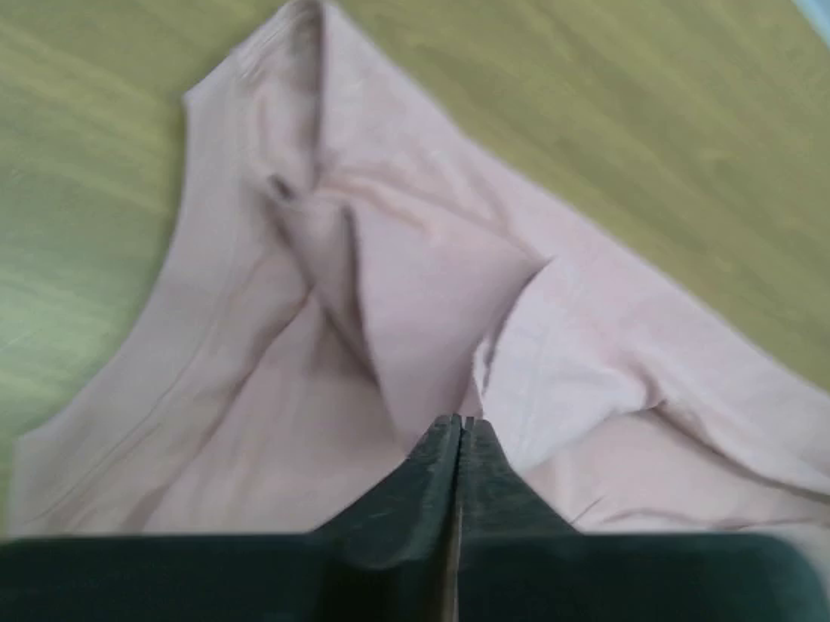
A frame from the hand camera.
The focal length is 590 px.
How far must the arm move sideways so the gripper is aligned with the pink cloth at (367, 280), in centimeters? Round it. Reply in plain English.
Looks like 4 centimetres left.
How far must I push the gripper forward so the fingertips line up with the pink cloth, in centimeters? Round it. Reply in plain English.
I'd say 10 centimetres.
